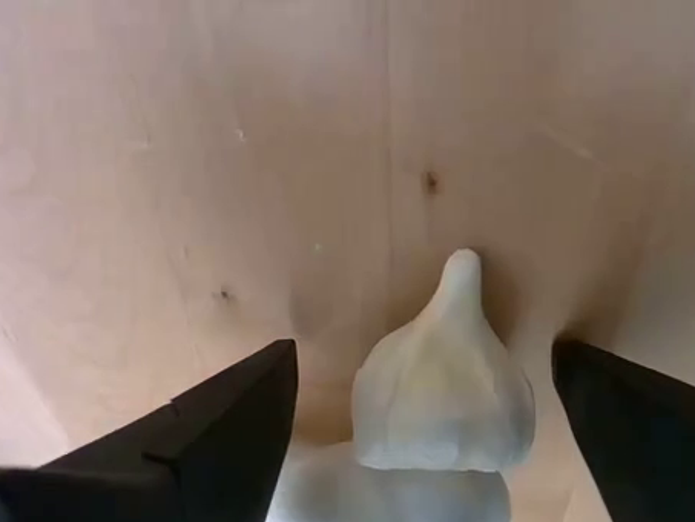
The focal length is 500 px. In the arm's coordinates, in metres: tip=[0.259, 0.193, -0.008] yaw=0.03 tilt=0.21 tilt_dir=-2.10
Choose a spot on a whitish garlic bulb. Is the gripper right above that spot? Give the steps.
Whitish garlic bulb: pixel (444, 395)
Going straight down, the gripper lands at: (436, 367)
Offset right in the image ≈ 0.002 m
Offset up in the image ≈ 0.012 m, ignoring height (the point only appears below the landing spot because of the viewpoint)
Image right, in the arm's axes = (cos(yaw), sin(yaw)) = (cos(0.03), sin(0.03)) = (1.000, 0.030)
Image up, in the arm's axes = (-sin(yaw), cos(yaw)) = (-0.030, 1.000)
Move = offset right × image right + offset up × image up = 0.002 × (1.000, 0.030) + 0.012 × (-0.030, 1.000) = (0.002, 0.012) m
Target = tip + move = (0.259, 0.193) + (0.002, 0.012) = (0.261, 0.205) m
Length of the move = √(0.002² + 0.012²) = 0.012 m
Lined up (within 0.02 m)? 0.012 < 0.02, so yes
